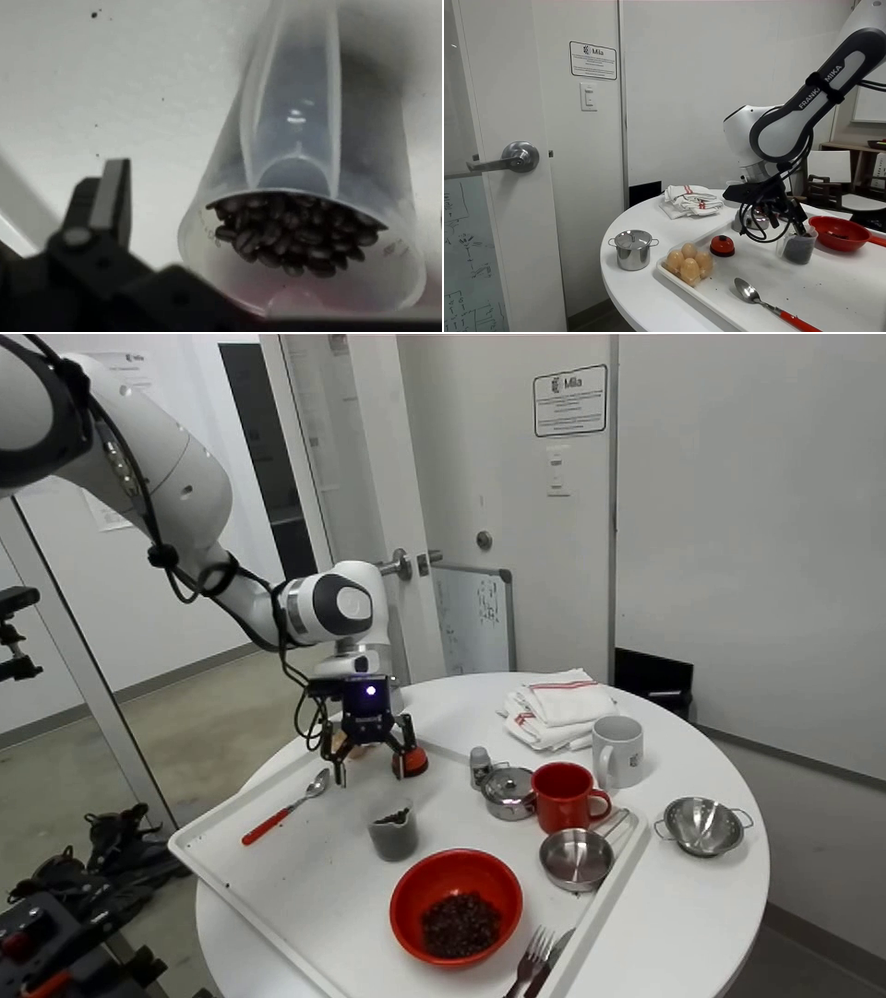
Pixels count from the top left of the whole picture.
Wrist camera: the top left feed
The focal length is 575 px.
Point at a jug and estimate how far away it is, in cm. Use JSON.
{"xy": [298, 147], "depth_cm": 17.4}
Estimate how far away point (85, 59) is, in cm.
27.9
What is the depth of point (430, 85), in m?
0.241
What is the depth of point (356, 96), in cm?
22.6
